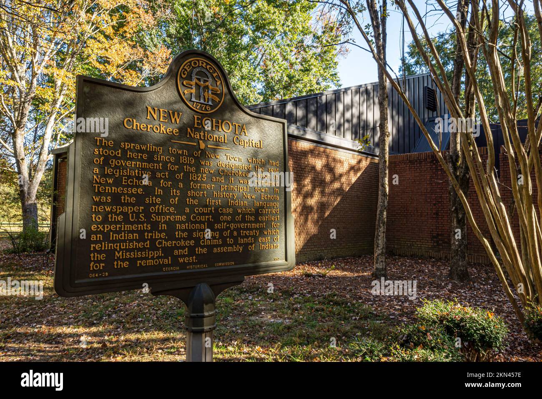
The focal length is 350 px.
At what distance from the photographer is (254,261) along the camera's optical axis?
3.68 metres

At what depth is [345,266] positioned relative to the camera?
1171 centimetres

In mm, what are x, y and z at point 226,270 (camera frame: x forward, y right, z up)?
(3432, -440, -694)

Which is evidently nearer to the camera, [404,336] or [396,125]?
[404,336]

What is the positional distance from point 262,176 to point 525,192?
10.6 ft

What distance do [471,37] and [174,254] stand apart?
798cm

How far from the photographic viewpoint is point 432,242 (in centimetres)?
1338

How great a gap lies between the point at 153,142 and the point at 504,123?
4154 millimetres

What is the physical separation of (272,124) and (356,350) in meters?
3.06

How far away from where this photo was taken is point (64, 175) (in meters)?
15.0

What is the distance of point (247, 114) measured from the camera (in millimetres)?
3799

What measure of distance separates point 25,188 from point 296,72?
1793 centimetres

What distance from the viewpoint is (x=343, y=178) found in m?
13.9

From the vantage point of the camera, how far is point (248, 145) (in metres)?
3.75

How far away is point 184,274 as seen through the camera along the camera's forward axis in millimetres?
3174

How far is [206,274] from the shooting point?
3.31 metres

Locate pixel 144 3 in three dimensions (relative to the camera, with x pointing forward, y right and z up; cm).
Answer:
(1862, -673, 1042)

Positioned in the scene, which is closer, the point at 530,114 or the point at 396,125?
the point at 530,114

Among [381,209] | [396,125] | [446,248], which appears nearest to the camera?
[381,209]

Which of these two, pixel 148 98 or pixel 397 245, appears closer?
pixel 148 98

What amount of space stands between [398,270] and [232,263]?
29.4 ft

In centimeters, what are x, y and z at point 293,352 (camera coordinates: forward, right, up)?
(496, 32, -217)

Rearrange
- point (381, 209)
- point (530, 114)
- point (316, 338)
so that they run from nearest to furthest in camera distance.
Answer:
point (530, 114), point (316, 338), point (381, 209)
